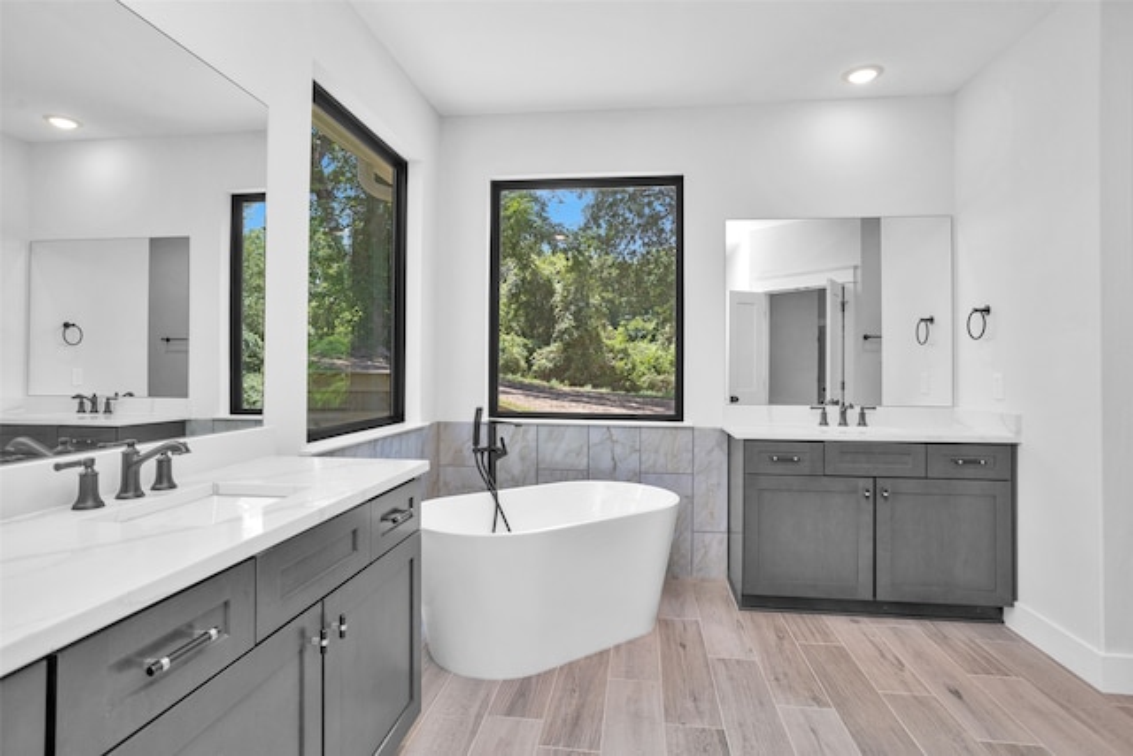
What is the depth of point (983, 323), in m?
3.176
